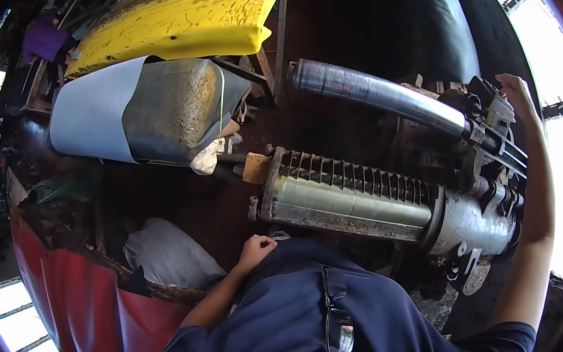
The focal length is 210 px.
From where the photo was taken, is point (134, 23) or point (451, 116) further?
point (134, 23)

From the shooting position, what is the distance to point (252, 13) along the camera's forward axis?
1.516 feet

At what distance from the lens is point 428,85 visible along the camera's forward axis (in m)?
0.513

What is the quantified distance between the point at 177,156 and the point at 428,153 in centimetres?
65.1

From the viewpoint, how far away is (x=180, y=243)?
114.9cm

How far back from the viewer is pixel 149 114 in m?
0.478

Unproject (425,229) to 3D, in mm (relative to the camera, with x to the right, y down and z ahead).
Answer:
(225, 84, 260)

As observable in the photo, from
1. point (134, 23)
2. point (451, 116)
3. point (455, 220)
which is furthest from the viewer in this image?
point (134, 23)

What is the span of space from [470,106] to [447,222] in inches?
9.12

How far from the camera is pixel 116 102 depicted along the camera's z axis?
457 millimetres

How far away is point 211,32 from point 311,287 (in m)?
0.662

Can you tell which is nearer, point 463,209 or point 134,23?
point 463,209

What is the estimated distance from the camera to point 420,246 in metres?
0.268

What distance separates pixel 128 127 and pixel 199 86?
0.822 ft

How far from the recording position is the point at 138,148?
1.661 feet

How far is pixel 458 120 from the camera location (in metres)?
0.197

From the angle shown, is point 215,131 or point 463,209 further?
point 215,131

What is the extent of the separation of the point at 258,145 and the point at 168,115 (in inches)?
32.12

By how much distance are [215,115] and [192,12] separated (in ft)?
1.267

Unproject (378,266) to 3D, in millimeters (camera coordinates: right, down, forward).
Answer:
(641, 598, 1173)

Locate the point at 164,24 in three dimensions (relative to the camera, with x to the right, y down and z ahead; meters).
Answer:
(-0.402, -0.523, 0.490)

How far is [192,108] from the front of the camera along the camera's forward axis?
485mm

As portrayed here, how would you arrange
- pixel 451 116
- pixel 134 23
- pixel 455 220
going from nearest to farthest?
pixel 451 116 → pixel 455 220 → pixel 134 23
